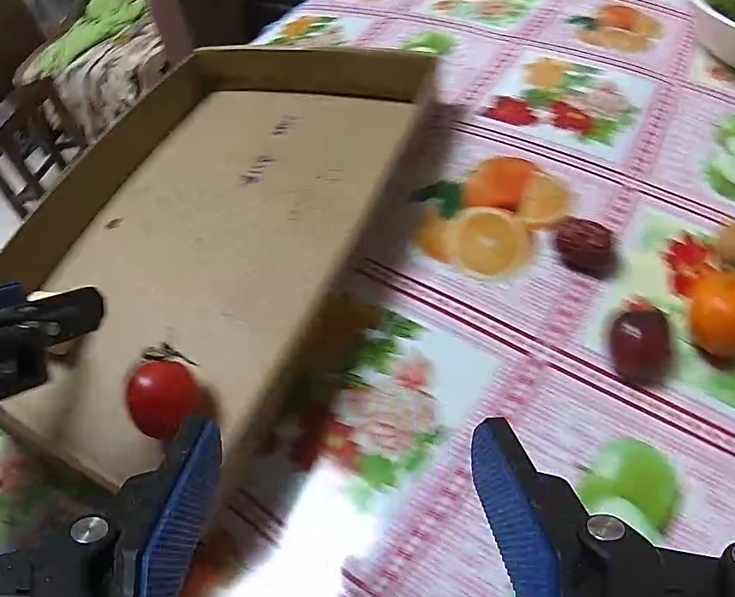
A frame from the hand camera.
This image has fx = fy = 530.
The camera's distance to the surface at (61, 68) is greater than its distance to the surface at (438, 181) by 149 cm.
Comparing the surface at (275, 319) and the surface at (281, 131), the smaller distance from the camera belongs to the surface at (275, 319).
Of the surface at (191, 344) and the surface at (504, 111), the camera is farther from the surface at (504, 111).
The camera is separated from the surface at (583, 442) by 18 cm.
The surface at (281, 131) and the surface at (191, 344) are 17 cm apart.
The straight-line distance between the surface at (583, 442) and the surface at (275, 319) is 15 cm.
